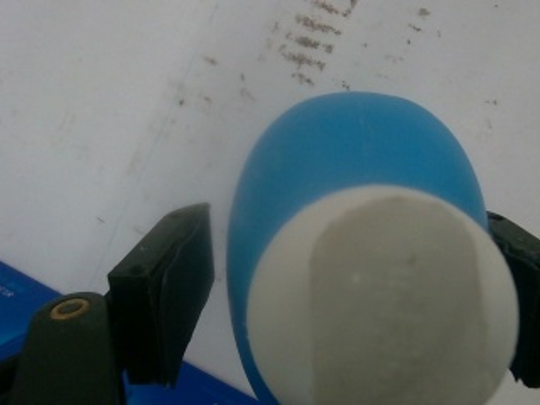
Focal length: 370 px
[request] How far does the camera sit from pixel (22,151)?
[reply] 9.9 in.
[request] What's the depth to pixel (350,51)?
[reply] 8.6 in.
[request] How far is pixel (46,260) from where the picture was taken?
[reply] 10.0 in.
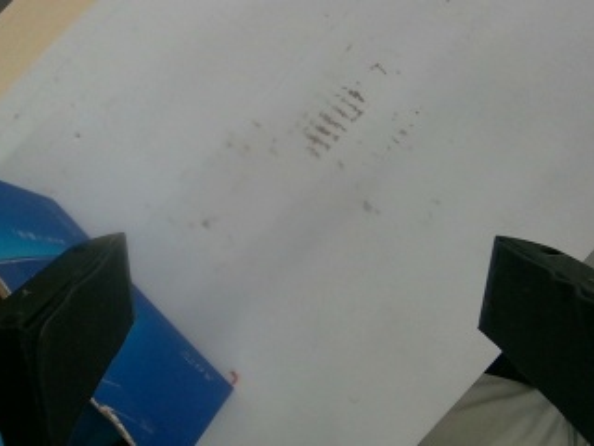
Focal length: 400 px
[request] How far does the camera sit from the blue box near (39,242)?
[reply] 10.5 in.
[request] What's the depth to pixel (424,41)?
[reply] 15.0 in.
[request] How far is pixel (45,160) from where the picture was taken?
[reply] 14.5 in.
